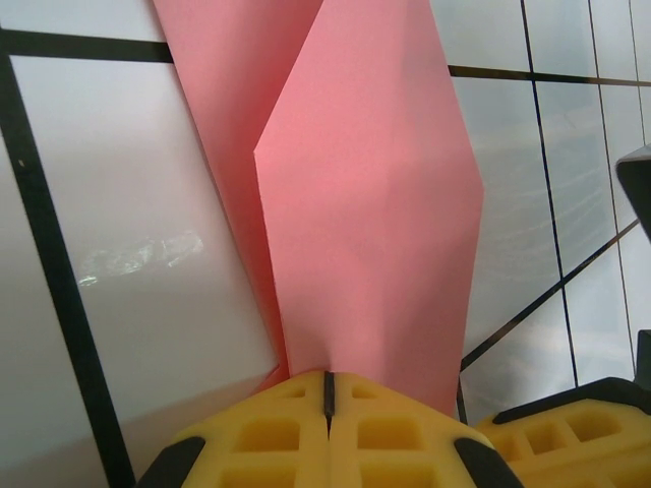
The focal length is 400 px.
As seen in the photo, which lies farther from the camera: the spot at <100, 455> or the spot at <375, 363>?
The spot at <375, 363>.
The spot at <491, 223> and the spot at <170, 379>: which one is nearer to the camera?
The spot at <170, 379>.
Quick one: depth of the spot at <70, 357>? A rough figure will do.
65 millimeters.
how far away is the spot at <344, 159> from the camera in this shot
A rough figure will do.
101 millimeters.
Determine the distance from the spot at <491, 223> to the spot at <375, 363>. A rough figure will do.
81 millimeters.
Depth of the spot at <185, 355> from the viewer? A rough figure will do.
78 millimeters.
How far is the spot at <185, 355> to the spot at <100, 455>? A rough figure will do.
21 millimeters.
